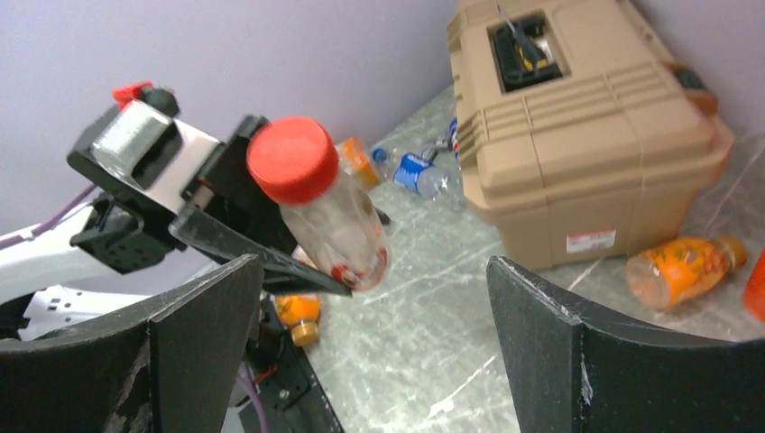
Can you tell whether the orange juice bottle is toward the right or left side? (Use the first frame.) Right.
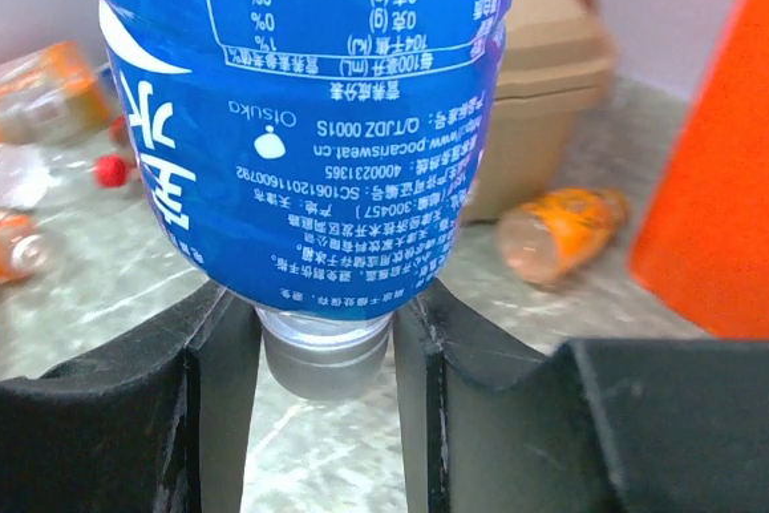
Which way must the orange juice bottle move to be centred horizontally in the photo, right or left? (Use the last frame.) Left.
